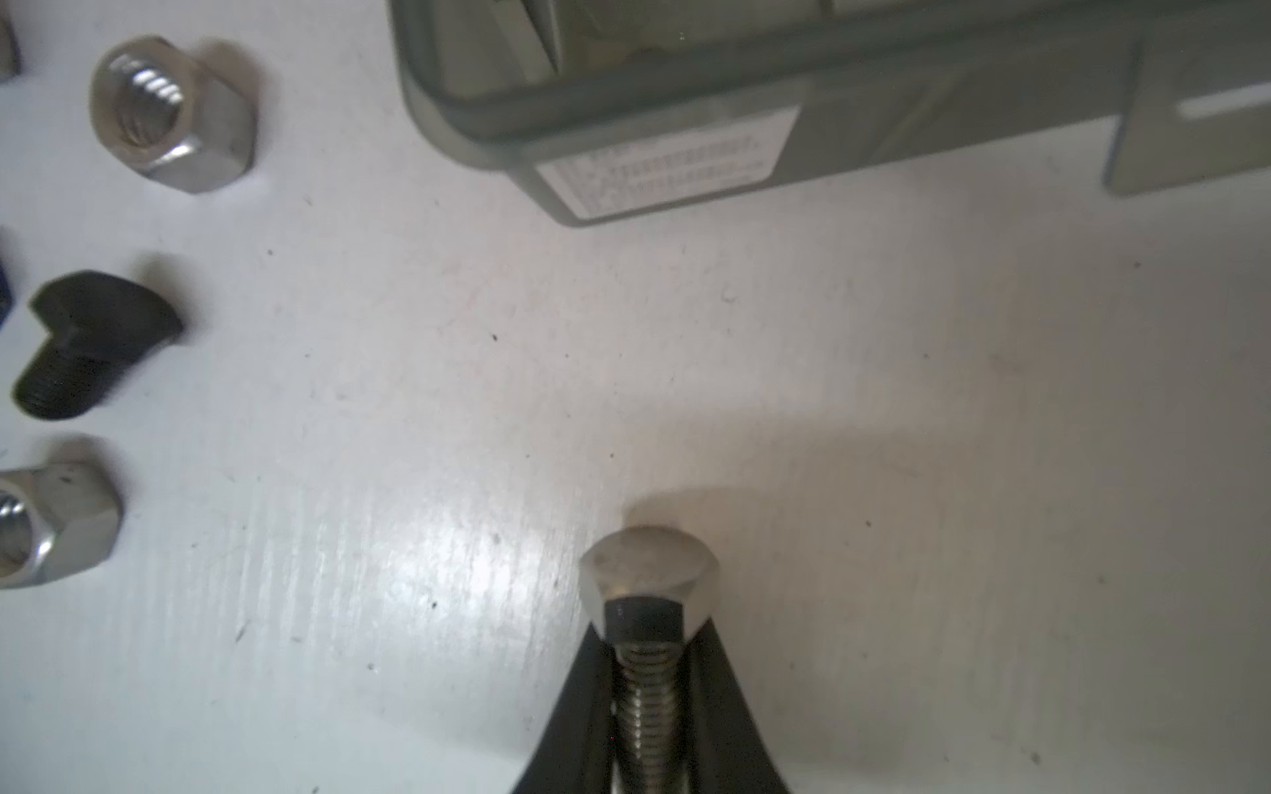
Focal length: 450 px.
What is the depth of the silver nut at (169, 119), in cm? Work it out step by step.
Real size: about 2.4 cm
Opposite edges: (131, 169), (207, 71)
Apparent size = sqrt((207 - 131)^2 + (169 - 71)^2) = 124 px
Distance = focal length * real size / apparent size = 450 * 2.4 / 124 = 8.7 cm
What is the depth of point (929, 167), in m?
0.089
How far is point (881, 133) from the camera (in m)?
0.070
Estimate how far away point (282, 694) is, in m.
0.101
